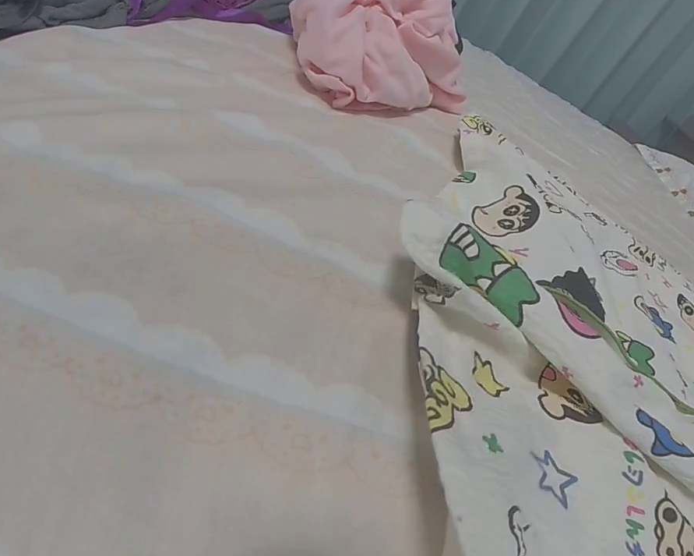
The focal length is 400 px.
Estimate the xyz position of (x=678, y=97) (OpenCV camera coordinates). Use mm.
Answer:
(1250, -839, 1262)

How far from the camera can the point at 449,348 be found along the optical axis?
0.480 ft

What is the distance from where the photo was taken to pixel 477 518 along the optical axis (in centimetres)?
9.3

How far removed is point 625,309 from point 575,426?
151 millimetres

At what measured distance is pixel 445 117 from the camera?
15.49 inches

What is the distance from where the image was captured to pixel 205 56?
31.6 centimetres

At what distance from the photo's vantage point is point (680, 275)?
1.141 ft

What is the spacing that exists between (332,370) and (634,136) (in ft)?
5.98

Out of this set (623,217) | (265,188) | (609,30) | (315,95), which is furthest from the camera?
(609,30)

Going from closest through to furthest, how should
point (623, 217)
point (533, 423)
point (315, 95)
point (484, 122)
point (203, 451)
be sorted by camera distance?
point (203, 451), point (533, 423), point (315, 95), point (484, 122), point (623, 217)

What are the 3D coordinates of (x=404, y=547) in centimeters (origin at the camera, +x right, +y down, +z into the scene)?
(1.2, 7.3, 9.4)

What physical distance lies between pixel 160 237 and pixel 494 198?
8.02 inches

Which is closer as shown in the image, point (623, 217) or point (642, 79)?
point (623, 217)

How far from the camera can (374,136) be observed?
0.939ft

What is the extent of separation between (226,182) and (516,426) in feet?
0.55

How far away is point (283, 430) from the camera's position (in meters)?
0.12

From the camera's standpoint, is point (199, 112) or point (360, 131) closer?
point (199, 112)

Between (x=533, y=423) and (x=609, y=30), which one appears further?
(x=609, y=30)

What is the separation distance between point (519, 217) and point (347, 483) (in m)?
0.21

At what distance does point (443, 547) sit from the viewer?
3.76 inches

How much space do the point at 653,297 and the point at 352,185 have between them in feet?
0.91

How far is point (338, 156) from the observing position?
0.824ft

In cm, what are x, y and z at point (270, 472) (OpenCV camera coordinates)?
(-2.3, 5.1, 10.5)
